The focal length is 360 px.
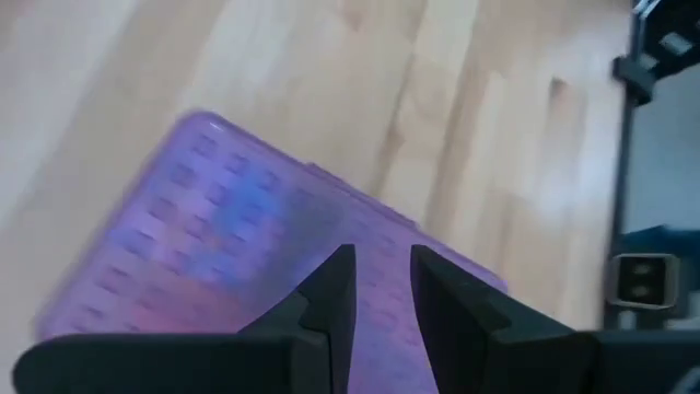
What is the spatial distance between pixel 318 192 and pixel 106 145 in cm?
13.4

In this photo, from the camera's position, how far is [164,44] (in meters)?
0.228

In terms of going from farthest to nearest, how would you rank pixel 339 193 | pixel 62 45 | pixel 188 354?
pixel 62 45 → pixel 339 193 → pixel 188 354

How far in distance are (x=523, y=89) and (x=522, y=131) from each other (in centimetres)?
4.3

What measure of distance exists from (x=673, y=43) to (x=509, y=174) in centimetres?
45.5

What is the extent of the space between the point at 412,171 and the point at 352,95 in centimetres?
7.2

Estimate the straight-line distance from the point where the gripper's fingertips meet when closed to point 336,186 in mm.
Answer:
80

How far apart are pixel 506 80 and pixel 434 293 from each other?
0.292 metres

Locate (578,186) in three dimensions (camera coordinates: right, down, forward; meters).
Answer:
(0.205, -0.012, 0.319)

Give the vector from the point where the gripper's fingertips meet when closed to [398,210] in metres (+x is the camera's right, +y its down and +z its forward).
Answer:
(0.023, -0.012, 0.150)

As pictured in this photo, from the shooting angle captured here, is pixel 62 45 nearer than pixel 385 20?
Yes

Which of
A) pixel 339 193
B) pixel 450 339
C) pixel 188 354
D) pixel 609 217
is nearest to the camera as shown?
pixel 188 354

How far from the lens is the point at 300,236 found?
172mm

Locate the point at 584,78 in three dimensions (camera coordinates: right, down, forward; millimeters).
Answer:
(231, -122, 349)

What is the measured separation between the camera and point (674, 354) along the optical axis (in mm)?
36

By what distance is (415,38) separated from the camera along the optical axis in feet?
0.961

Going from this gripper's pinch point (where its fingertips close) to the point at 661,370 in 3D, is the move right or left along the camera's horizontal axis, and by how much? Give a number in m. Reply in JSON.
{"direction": "right", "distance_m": 0.022}

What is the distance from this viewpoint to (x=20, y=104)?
0.198 meters

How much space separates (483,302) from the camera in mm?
69

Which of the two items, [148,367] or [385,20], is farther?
[385,20]

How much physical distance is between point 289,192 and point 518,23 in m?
0.297

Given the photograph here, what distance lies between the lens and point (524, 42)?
0.332 m

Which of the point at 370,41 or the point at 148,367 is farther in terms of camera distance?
the point at 370,41

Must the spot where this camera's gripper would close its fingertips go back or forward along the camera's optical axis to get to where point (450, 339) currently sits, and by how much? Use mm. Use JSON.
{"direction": "back", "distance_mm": 34}

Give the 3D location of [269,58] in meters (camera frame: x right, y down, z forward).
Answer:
(-0.059, -0.100, 0.250)

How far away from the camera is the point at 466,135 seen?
11.45 inches

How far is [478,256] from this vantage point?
0.896 feet
